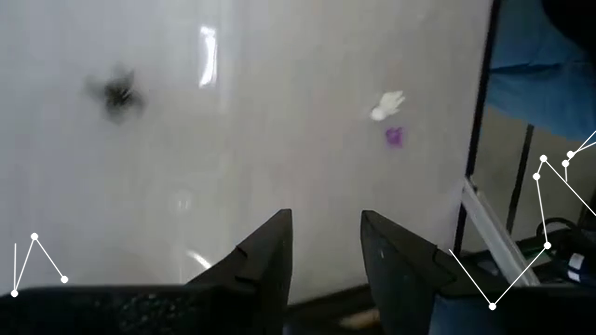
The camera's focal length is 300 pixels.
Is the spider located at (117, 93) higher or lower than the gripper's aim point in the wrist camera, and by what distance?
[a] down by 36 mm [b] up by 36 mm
b
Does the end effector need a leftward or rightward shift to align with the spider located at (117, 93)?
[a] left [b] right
a
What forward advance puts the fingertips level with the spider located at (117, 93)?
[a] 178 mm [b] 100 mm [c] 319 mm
b
